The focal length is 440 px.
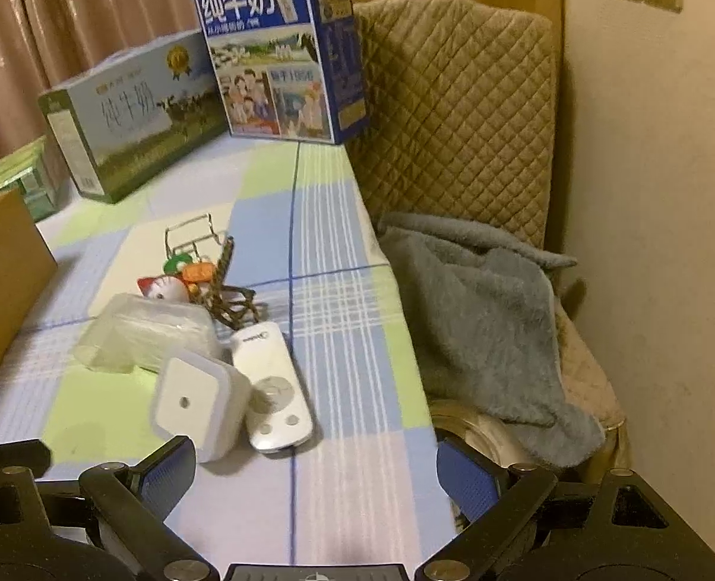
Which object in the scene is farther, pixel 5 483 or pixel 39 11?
pixel 39 11

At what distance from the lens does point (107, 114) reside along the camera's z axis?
53.6 centimetres

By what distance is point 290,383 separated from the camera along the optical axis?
29.7 centimetres

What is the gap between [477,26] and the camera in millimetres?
630

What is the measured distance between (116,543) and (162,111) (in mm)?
704

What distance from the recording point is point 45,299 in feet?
1.441

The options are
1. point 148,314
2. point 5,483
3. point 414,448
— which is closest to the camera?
point 5,483

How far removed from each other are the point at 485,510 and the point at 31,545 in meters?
0.096

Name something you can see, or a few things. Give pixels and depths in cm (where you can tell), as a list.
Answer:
- white square night light (197, 400): 25.7 cm
- white remote control (274, 390): 29.2 cm
- quilted chair (466, 122): 72.8 cm
- grey blanket (484, 318): 68.3 cm
- clear plastic box (154, 336)

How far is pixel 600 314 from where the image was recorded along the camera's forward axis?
805mm

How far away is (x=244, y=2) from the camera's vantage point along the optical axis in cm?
52.4

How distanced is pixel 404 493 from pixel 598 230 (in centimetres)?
72.7

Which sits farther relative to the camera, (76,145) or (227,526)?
(76,145)

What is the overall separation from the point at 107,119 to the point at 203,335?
1.460 ft

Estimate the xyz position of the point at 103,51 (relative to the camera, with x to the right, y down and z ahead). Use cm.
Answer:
(-86.7, -88.3, 122.3)

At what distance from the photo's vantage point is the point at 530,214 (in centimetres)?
83.0

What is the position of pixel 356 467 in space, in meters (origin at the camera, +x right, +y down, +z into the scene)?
(0.000, 0.108, 0.259)

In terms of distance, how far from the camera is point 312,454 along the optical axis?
0.882 feet
